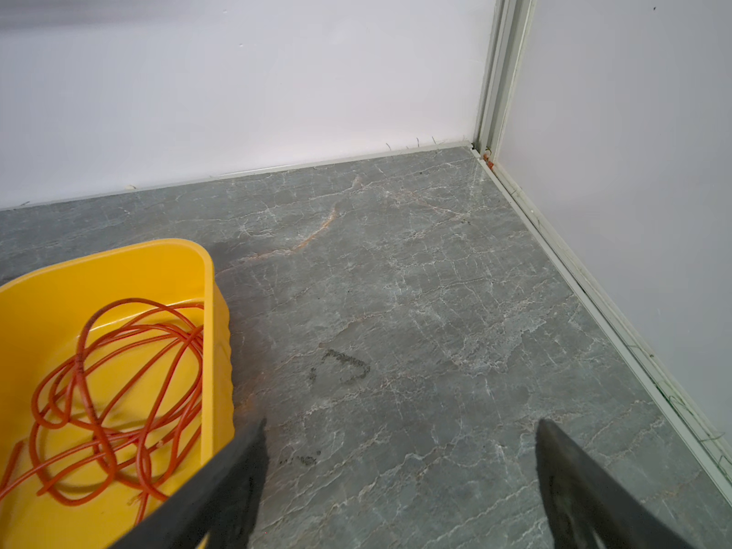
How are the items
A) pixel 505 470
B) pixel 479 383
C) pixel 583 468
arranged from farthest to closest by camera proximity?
pixel 479 383
pixel 505 470
pixel 583 468

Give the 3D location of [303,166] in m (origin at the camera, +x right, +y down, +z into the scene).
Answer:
(-0.087, -0.145, 0.447)

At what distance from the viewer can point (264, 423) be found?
0.785 feet

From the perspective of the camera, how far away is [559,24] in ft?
1.019

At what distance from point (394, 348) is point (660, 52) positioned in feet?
1.039

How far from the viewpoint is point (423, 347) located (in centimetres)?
26.3

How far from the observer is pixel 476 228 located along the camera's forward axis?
13.59 inches

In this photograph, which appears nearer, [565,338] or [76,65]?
[565,338]

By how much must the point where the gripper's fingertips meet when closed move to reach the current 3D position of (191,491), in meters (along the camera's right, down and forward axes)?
(-0.050, 0.000, -0.018)

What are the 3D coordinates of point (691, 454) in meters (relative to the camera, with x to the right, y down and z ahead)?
(0.227, 0.118, 0.194)

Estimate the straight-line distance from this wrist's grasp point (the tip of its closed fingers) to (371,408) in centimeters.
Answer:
15.0

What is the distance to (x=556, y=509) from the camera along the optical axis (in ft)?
0.251

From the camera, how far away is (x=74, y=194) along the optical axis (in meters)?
0.468

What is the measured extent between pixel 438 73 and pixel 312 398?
424mm

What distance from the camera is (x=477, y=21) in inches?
15.09

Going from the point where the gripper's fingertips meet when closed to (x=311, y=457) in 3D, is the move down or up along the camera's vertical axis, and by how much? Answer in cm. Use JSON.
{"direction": "down", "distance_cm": 7.1}

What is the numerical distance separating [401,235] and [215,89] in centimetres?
29.2

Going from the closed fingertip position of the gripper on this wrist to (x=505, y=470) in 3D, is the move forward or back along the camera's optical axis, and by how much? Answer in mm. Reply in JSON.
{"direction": "forward", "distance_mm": 108}

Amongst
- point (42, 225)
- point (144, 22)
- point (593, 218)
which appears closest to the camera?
point (593, 218)

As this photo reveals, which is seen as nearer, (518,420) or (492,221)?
(518,420)

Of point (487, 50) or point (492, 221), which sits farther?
point (487, 50)

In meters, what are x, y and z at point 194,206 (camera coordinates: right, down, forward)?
(-0.211, -0.081, 0.409)

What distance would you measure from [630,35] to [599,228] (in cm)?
16.7

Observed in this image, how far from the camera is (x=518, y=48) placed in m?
0.374

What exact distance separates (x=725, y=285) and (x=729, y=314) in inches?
0.86

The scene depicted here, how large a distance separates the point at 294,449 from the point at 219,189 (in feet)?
1.082

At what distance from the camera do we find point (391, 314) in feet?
0.940
